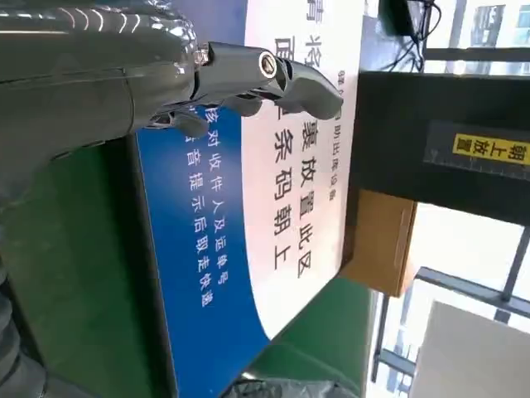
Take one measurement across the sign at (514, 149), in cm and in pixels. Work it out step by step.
Physical span ≈ 4.0 cm
Edge pixels: (510, 176), (517, 131)
Span in the image = sqrt((517 - 510)^2 + (176 - 131)^2) = 46 px
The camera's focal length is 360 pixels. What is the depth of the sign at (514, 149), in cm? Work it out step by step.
Depth = focal length * physical span / span in the image = 360 * 4.0 / 46 = 31.3 cm
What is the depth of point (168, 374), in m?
0.252
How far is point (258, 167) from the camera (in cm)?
27.2
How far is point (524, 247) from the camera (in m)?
1.944
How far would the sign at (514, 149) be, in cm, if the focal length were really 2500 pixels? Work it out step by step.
Depth = focal length * physical span / span in the image = 2500 * 4.0 / 46 = 217.4 cm
